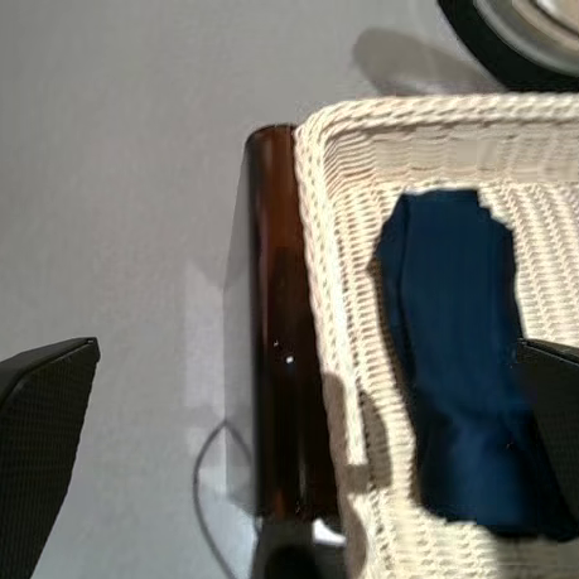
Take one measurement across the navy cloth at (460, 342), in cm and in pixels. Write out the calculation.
Physical span ~ 21.4 cm
Opposite edges: (426, 193), (505, 535)
Apparent span = sqrt((505 - 426)**2 + (535 - 193)**2) = 351 px
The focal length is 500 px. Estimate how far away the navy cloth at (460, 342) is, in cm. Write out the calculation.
Distance = focal length * physical span / apparent span = 500 * 21.4 / 351 = 30.5 cm
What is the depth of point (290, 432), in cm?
30.5
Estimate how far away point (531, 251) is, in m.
0.35
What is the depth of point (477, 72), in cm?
80.2
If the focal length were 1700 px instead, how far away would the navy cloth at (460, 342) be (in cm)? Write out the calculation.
Distance = focal length * physical span / apparent span = 1700 * 21.4 / 351 = 103.6 cm
